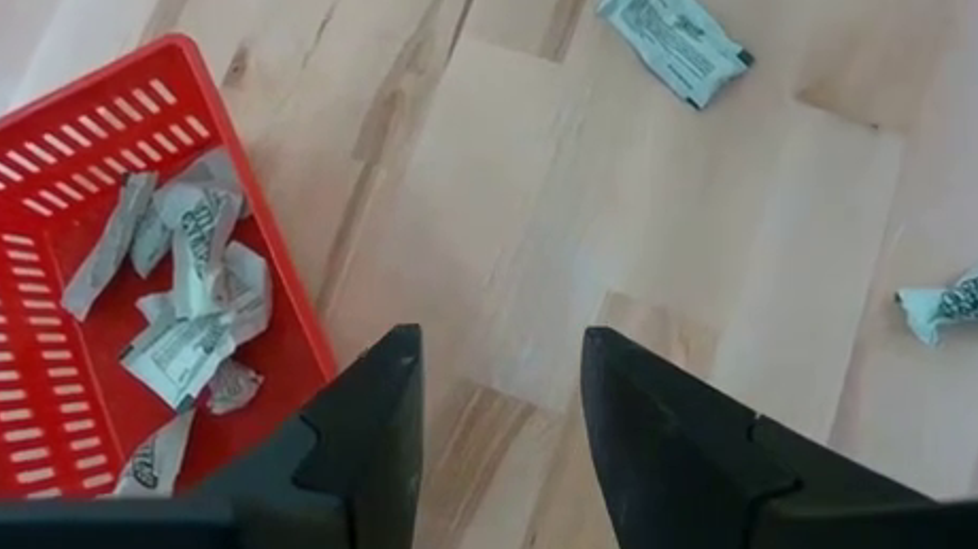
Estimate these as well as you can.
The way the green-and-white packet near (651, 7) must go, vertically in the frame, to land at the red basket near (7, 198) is down.
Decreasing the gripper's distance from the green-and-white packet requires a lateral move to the right.
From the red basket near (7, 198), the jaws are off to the right as seen in the photo.
